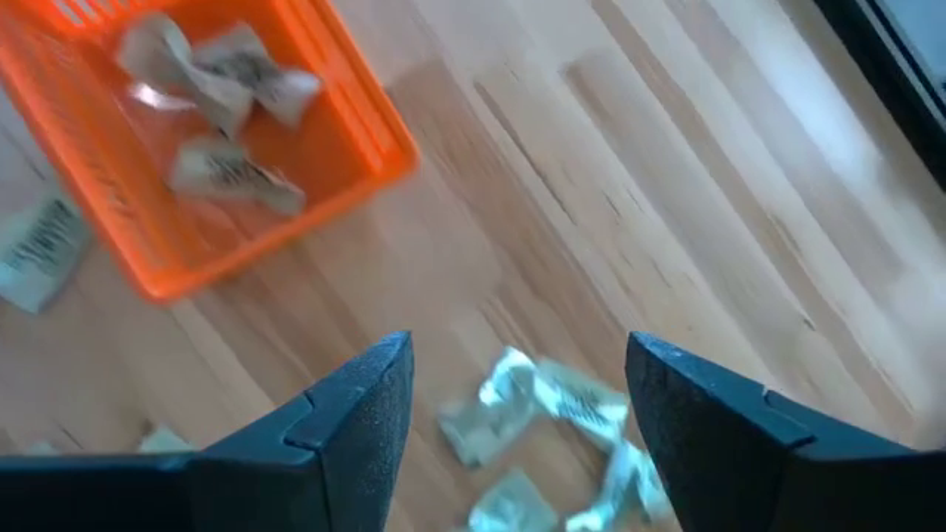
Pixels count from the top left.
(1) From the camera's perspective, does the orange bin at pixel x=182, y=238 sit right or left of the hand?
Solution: Left.
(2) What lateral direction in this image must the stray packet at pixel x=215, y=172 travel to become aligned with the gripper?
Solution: Right.
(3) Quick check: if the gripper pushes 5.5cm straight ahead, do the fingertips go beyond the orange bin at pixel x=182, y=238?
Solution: No.
